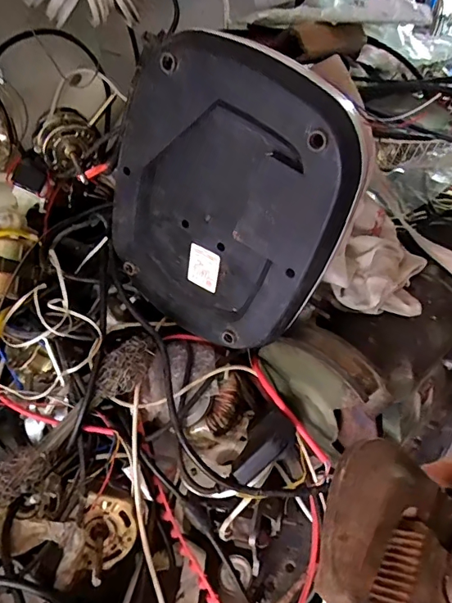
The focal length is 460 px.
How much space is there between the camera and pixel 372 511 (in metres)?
0.202

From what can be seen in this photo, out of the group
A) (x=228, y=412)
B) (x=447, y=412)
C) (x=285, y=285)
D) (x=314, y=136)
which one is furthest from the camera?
(x=447, y=412)

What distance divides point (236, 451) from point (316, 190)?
0.320m

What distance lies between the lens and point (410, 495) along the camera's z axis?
214 millimetres

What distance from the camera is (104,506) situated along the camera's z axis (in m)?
0.457

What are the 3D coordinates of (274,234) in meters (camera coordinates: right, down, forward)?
(0.045, -0.062, 0.426)

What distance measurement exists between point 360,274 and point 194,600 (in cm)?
41.1

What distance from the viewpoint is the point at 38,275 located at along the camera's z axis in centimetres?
60.4

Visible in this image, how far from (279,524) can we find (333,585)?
1.134 ft

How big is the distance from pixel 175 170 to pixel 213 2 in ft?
1.707

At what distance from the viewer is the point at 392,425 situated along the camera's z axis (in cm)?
61.0

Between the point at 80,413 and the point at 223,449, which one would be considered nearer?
the point at 80,413

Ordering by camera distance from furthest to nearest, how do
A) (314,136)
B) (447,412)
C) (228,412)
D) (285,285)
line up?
1. (447,412)
2. (228,412)
3. (285,285)
4. (314,136)

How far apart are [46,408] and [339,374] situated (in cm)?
31.2

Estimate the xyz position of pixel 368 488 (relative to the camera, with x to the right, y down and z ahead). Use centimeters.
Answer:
(6.4, 8.4, 20.7)

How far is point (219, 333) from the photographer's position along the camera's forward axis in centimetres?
51.8

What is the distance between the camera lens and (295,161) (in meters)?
0.390

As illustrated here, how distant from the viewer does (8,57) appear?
690 millimetres

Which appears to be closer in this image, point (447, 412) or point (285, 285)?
point (285, 285)

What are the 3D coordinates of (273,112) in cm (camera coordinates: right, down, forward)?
(3.8, -15.2, 37.3)

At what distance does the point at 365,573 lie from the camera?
189mm

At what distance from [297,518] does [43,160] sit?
0.565 m

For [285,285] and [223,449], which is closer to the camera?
[285,285]
